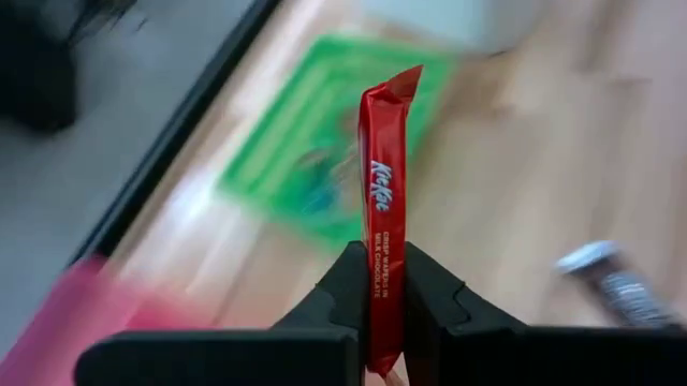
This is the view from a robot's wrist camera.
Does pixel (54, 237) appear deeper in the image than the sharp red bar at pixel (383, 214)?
yes
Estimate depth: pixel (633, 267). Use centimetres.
20.5 cm
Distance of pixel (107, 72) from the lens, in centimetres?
201.9 cm
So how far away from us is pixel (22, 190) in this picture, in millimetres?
1776 mm
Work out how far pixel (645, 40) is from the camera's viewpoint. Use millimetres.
263 mm
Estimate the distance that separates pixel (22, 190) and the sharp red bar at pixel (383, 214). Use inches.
94.0 in
